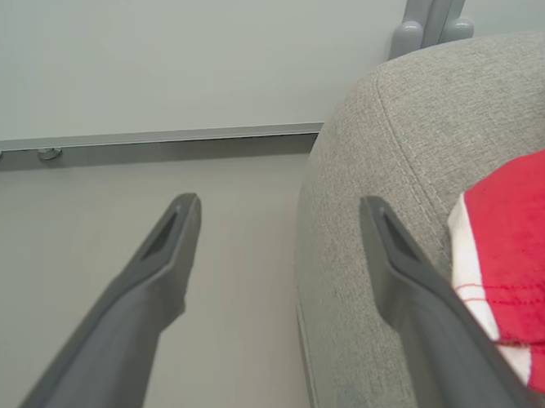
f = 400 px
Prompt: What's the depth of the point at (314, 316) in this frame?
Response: 27.4 centimeters.

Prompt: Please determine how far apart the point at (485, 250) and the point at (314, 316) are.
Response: 15.5 centimeters.

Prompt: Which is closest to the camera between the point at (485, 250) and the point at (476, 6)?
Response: The point at (485, 250).

